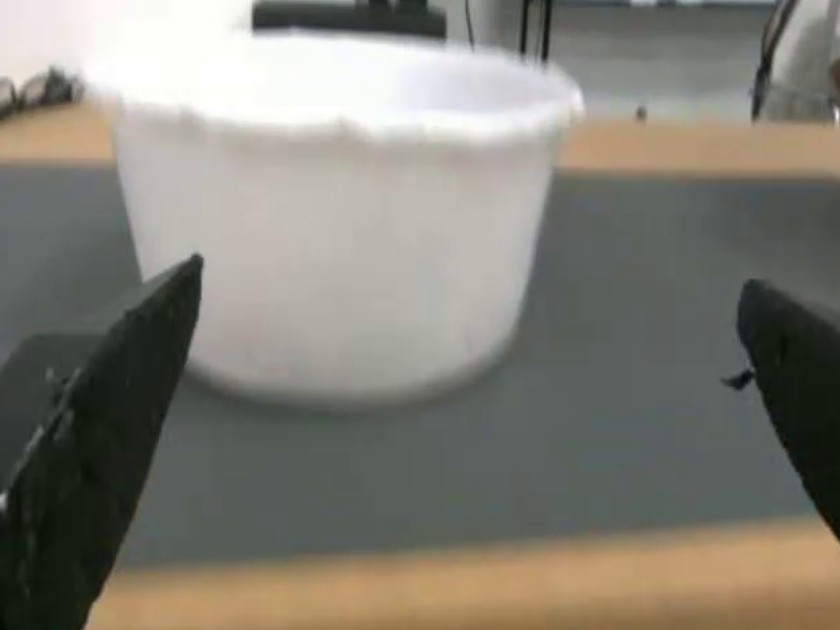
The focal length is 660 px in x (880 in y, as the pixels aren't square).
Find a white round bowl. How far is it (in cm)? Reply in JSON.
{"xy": [352, 179], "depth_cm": 24.6}
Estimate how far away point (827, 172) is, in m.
0.664
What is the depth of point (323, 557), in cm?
21.8
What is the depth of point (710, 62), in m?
3.095
